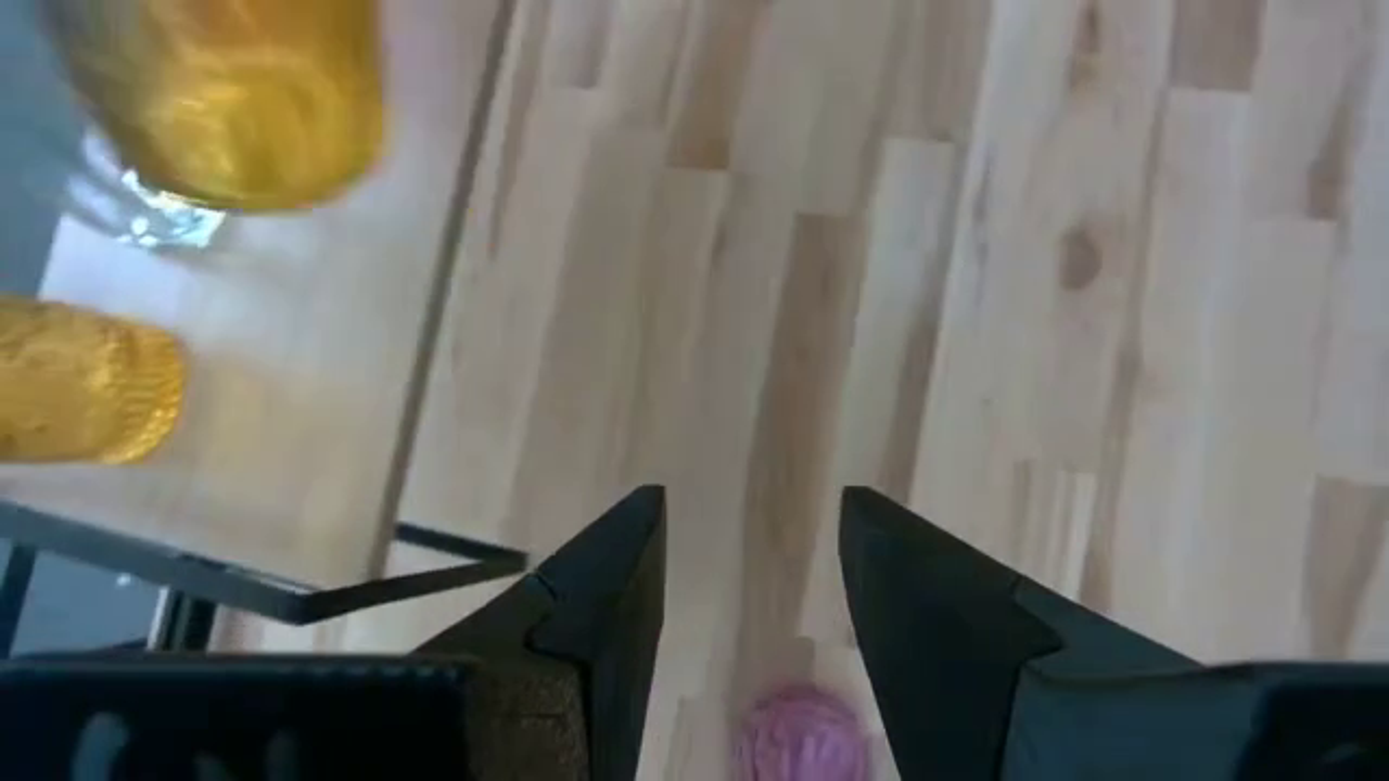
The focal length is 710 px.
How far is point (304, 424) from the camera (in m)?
0.281
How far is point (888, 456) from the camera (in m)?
0.376
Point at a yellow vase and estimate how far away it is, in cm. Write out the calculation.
Location: (94, 369)
Edges: (90, 458), (93, 313)
Size in the image = sqrt((93 - 90)^2 + (458 - 313)^2) = 145 px
Physical size ≈ 5.6 cm
Distance = focal length * physical size / size in the image = 710 * 5.6 / 145 = 27.4 cm
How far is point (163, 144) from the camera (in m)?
0.136
